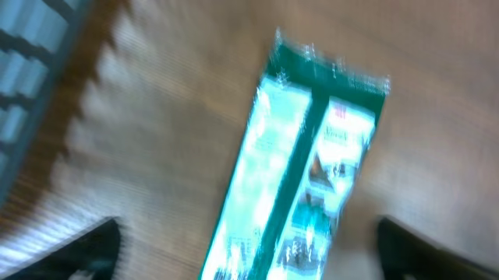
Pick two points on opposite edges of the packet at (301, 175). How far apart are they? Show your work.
Actual size ~ 12.5 cm
Endpoints: (239, 154), (350, 192)
Size in the image = sqrt((350 - 239)**2 + (192 - 154)**2) = 117 px
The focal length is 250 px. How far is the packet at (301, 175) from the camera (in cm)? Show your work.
Depth = focal length * actual size / size in the image = 250 * 12.5 / 117 = 26.7 cm
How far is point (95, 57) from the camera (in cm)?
23.2
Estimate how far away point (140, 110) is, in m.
0.24
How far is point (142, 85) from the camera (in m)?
0.24
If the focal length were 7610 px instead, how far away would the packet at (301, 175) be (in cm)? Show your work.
Depth = focal length * actual size / size in the image = 7610 * 12.5 / 117 = 813.0 cm
